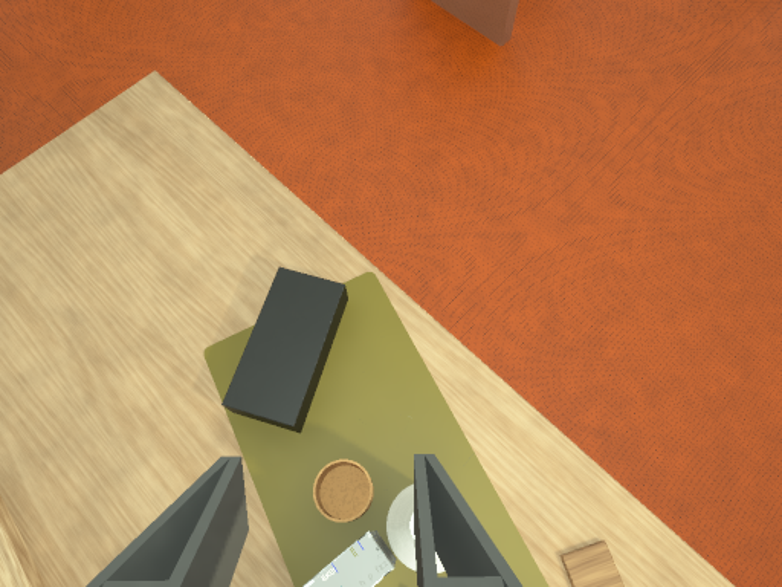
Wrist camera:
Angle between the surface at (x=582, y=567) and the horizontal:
0 degrees
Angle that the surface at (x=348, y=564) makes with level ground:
0 degrees
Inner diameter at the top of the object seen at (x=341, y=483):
5.1 centimeters
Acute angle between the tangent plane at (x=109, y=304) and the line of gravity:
90 degrees
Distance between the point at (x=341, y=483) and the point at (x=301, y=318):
17.1 centimeters
